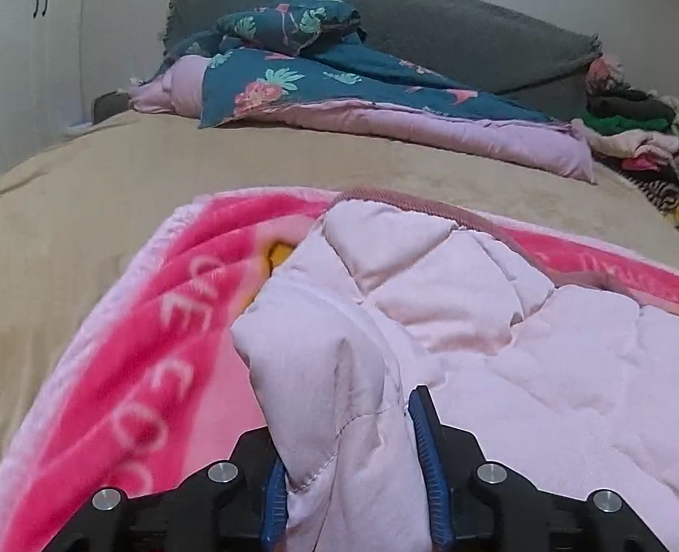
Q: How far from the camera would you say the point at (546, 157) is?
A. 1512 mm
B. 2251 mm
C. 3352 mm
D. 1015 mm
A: D. 1015 mm
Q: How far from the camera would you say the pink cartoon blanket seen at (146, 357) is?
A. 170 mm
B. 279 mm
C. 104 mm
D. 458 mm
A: B. 279 mm
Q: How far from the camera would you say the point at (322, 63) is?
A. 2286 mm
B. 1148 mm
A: B. 1148 mm
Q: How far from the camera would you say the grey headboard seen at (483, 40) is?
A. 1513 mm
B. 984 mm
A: A. 1513 mm
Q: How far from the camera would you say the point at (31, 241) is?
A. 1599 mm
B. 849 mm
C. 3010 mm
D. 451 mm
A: D. 451 mm
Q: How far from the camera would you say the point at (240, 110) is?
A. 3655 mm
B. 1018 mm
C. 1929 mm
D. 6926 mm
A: B. 1018 mm
